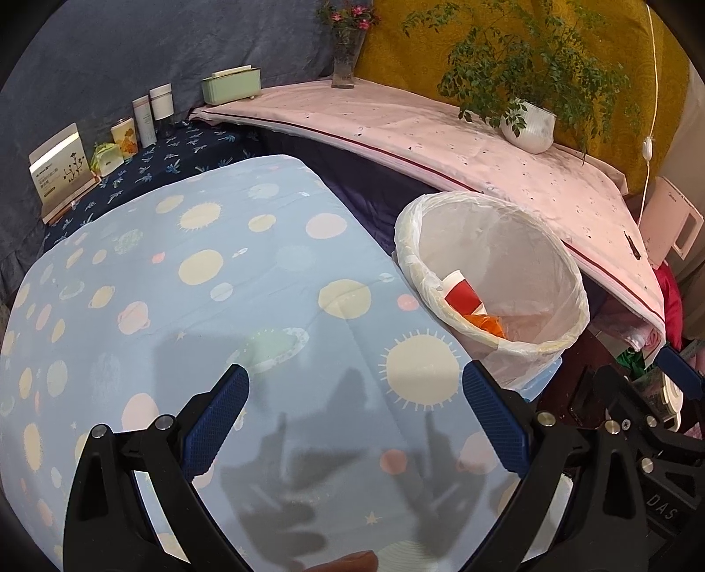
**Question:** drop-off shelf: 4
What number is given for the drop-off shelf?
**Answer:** The drop-off shelf number is 4.

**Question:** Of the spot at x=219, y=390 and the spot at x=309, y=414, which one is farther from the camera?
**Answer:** Ranking the spot at x=309, y=414 and the spot at x=219, y=390 by depth, the farther comes out as the spot at x=309, y=414.

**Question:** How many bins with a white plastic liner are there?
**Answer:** There is one bin with a white plastic liner.

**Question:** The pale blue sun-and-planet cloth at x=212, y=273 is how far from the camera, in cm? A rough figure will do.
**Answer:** The pale blue sun-and-planet cloth at x=212, y=273 is at a depth of 25 centimeters.

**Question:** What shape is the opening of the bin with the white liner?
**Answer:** Round

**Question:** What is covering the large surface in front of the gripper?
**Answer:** A pale blue cloth with suns and planets

